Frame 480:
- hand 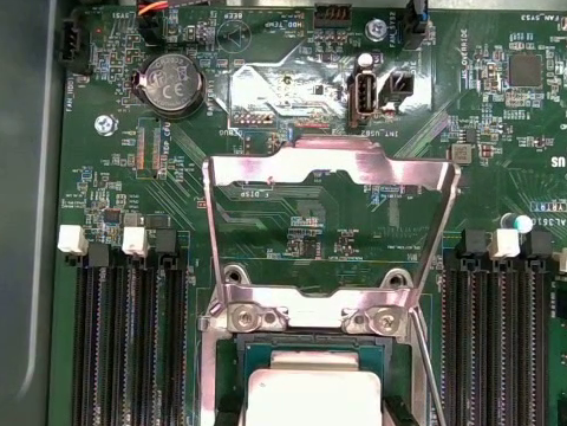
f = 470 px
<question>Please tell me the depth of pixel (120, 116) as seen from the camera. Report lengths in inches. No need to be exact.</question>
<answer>6 inches</answer>
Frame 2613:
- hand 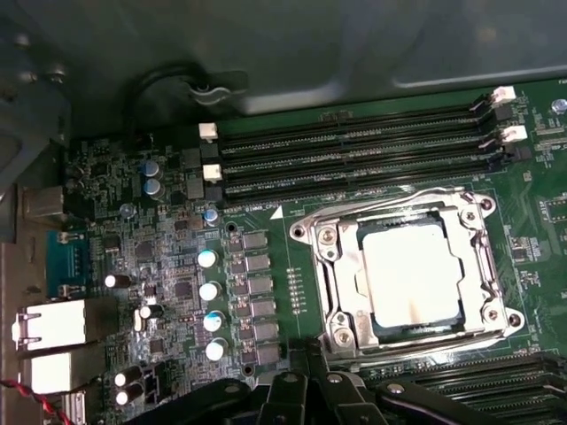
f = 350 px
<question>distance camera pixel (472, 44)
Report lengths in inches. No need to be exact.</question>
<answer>6 inches</answer>
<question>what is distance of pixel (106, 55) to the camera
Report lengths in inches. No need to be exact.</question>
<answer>5 inches</answer>
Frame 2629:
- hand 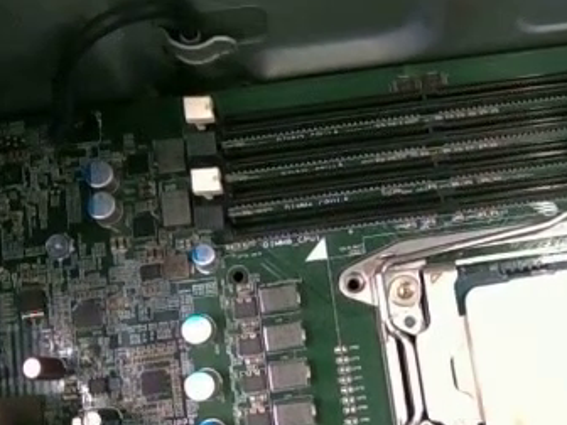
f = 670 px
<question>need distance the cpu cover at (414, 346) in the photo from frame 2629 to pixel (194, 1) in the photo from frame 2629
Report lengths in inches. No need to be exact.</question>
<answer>4 inches</answer>
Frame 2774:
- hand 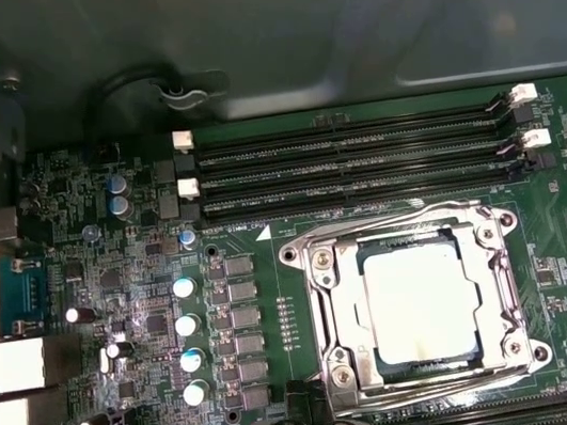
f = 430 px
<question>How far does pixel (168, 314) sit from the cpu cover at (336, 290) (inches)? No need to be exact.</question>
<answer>3 inches</answer>
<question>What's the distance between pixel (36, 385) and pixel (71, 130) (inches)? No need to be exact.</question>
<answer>4 inches</answer>
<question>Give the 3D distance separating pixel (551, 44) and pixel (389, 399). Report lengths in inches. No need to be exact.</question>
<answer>6 inches</answer>
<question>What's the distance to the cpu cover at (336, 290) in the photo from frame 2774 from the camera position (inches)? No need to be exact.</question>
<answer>7 inches</answer>
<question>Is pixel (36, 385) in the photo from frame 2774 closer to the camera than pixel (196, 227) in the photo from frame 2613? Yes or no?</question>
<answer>yes</answer>
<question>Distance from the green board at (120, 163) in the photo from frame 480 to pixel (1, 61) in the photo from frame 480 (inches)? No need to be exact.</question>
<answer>2 inches</answer>
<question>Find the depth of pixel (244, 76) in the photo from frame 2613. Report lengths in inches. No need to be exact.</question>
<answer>6 inches</answer>
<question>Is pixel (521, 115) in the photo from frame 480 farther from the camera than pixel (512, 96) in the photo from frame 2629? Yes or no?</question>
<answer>no</answer>
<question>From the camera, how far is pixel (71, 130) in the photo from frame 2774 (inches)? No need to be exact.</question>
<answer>7 inches</answer>
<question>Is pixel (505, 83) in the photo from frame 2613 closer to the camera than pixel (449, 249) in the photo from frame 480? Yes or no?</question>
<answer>no</answer>
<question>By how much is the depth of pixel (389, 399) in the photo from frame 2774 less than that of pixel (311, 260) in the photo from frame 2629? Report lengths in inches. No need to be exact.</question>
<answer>1 inch</answer>
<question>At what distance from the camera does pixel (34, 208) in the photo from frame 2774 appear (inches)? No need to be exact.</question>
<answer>7 inches</answer>
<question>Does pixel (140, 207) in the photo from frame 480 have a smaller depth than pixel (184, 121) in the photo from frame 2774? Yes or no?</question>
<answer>yes</answer>
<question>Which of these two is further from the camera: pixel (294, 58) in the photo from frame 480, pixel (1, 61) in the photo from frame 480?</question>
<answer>pixel (294, 58) in the photo from frame 480</answer>
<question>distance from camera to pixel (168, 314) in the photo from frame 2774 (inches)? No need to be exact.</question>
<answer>7 inches</answer>
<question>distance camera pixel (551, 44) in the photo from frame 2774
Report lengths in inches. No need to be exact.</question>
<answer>7 inches</answer>
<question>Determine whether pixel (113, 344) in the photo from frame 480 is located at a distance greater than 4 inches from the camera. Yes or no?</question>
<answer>yes</answer>
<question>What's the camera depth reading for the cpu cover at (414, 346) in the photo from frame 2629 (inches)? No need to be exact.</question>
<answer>7 inches</answer>
